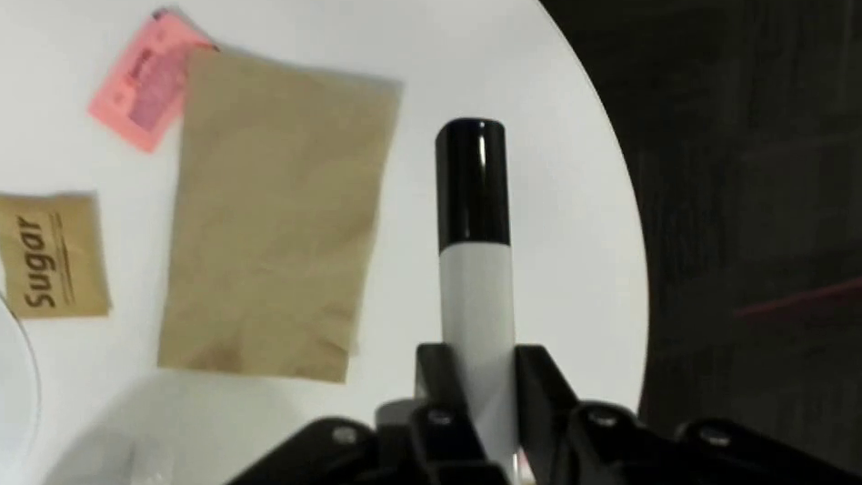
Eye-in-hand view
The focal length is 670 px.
Input: Set down on a tray, which would leave less free space on it, the brown napkin near (286, 126) or the black cap near (468, 144)?
A: the black cap
B: the brown napkin
Output: B
Input: Stitching this image onto the left end of a panorama, would the brown napkin near (286, 126) sit nearer the stitch line than the far edge?
A: no
B: yes
Output: A
